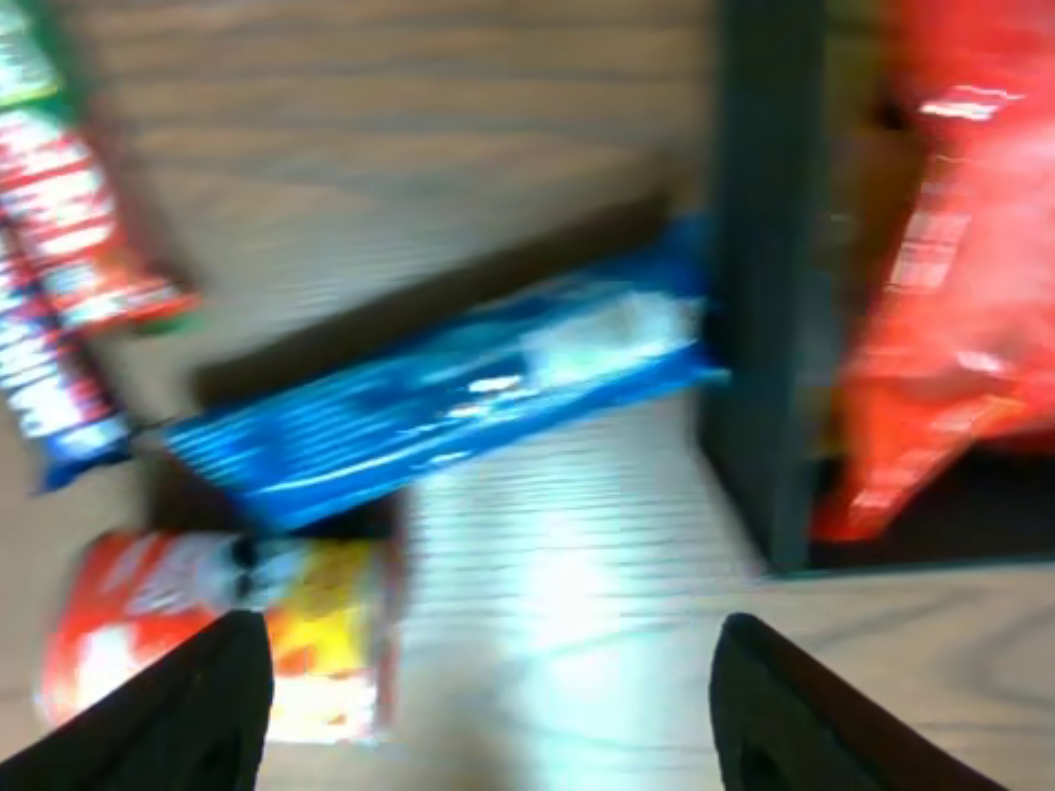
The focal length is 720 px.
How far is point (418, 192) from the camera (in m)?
0.226
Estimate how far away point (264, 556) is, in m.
0.235
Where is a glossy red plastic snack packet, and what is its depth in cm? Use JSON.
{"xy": [1018, 330], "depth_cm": 17.0}
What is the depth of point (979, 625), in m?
0.291
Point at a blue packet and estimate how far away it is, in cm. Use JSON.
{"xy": [579, 348], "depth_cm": 20.5}
